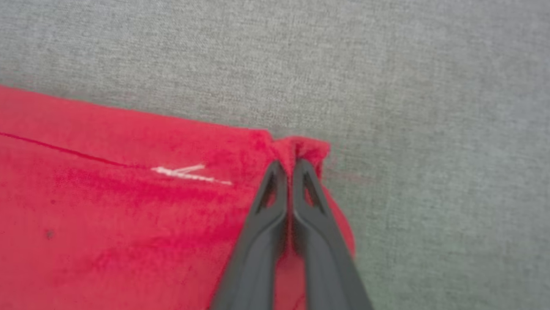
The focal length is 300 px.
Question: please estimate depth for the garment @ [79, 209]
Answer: approximately 12.9 cm

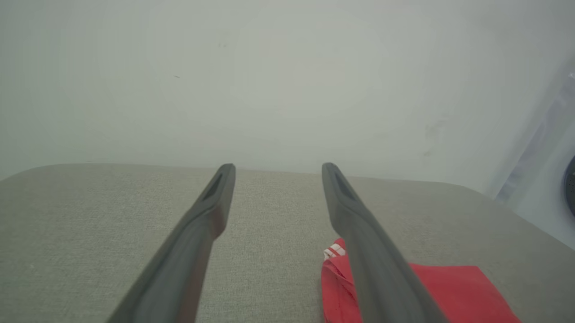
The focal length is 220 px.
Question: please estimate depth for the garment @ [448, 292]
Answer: approximately 23.3 cm

